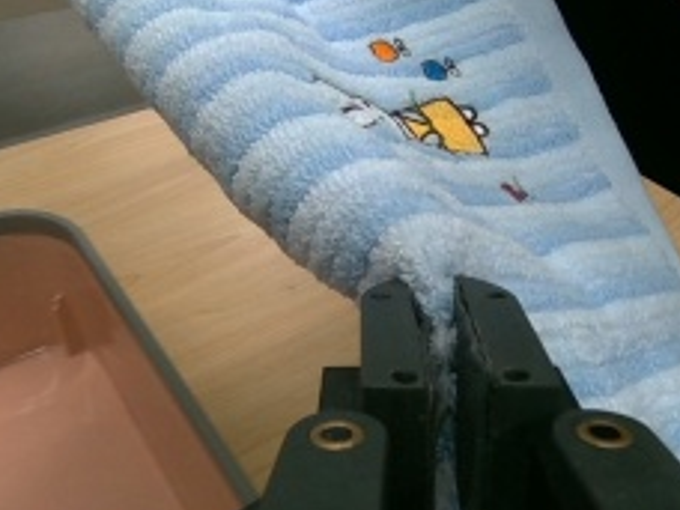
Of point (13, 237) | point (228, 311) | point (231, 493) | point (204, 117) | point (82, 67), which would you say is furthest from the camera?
point (82, 67)

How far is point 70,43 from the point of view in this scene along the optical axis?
1953 millimetres

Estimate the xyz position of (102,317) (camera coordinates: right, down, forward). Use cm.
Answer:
(-10.8, 2.9, 29.9)

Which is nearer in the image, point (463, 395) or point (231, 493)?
point (463, 395)

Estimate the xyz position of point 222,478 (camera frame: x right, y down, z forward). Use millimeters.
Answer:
(-40, 76, 216)

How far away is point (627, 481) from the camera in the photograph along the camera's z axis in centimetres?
6.0

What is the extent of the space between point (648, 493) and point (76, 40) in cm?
216.8

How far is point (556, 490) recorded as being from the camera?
6.7 cm

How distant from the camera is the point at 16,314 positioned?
13.18 inches

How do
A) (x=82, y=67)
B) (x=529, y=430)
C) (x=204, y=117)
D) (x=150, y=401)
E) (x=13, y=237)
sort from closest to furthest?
1. (x=529, y=430)
2. (x=204, y=117)
3. (x=150, y=401)
4. (x=13, y=237)
5. (x=82, y=67)

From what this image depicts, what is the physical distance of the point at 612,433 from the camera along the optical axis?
0.224ft

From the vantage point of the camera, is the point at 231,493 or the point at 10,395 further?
the point at 10,395

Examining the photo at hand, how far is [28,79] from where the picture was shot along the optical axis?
1776 mm

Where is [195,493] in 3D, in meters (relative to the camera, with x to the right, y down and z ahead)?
(-0.059, 0.097, 0.260)

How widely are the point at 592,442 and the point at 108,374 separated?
0.314 metres

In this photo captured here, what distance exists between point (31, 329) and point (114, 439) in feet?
0.255

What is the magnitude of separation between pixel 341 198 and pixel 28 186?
0.419m

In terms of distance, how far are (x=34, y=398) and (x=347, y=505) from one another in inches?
12.56

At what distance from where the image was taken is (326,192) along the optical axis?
0.122 meters

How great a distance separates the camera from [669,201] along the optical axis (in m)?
0.502

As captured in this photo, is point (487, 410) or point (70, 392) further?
point (70, 392)

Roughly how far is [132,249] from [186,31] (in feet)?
0.981

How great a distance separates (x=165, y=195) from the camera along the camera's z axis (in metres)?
0.474
